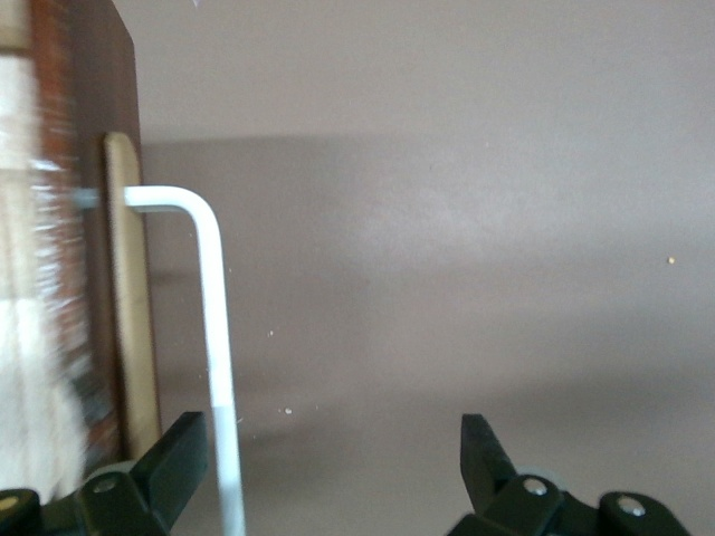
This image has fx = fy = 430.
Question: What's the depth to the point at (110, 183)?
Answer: 14.3 cm.

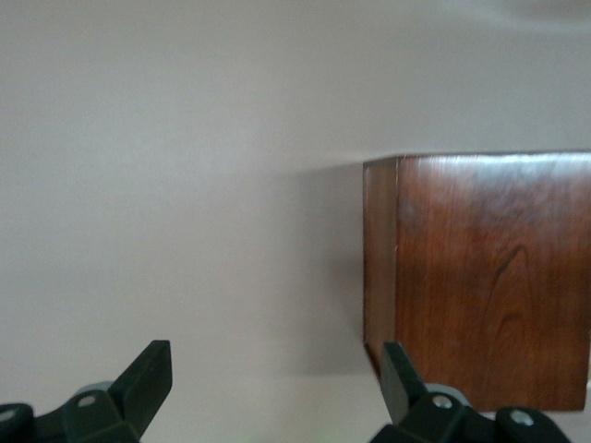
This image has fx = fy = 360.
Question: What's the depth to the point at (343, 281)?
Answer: 66.4 cm.

